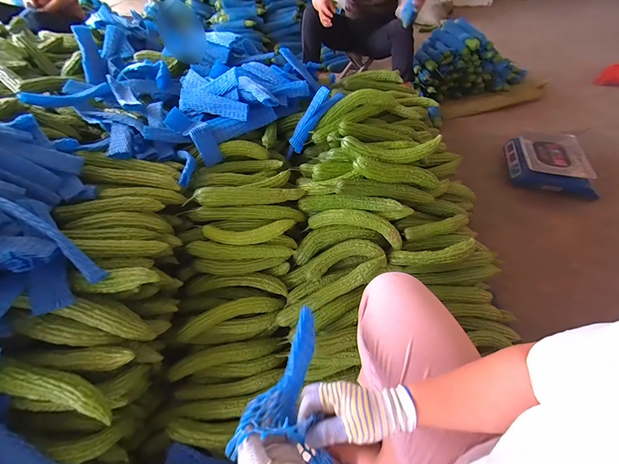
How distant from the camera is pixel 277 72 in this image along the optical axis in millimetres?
871

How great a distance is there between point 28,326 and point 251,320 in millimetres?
419

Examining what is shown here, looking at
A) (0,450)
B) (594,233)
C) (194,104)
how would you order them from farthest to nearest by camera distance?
(594,233) > (194,104) > (0,450)

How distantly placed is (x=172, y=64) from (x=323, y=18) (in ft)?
2.219

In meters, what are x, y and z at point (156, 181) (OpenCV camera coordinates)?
(-0.393, -0.130, 0.714)

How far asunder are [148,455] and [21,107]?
0.945 m

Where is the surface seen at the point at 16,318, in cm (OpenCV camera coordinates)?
(-52.0, 15.4, 49.3)

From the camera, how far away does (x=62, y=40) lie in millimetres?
1220

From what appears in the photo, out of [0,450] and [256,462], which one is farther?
[0,450]

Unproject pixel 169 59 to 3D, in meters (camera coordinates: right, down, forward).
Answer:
(-0.525, -0.649, 1.040)

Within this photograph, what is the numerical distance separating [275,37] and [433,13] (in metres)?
1.231

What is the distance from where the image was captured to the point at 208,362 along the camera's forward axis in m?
0.692

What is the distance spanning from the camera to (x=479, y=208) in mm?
1191

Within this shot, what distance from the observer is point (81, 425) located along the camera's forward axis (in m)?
0.540

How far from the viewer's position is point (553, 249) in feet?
3.779

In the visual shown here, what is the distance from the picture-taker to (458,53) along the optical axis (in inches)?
55.88

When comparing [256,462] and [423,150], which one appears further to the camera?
[423,150]

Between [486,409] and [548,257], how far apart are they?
114.6cm

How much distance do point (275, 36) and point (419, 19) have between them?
51.01 inches

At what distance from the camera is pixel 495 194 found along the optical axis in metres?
1.163

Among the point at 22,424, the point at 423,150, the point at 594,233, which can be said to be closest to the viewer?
the point at 22,424

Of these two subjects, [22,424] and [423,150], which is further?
[423,150]

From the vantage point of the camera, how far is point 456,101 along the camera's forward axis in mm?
1546
